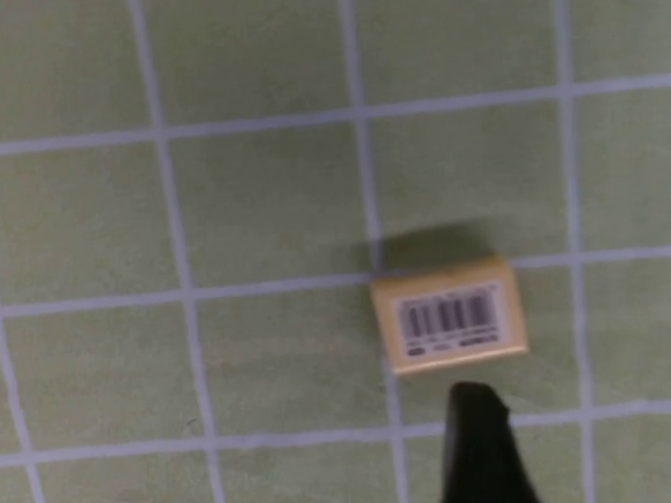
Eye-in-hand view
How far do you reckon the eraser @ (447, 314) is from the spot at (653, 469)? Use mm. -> 74 millimetres.
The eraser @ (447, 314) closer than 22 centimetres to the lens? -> Yes.
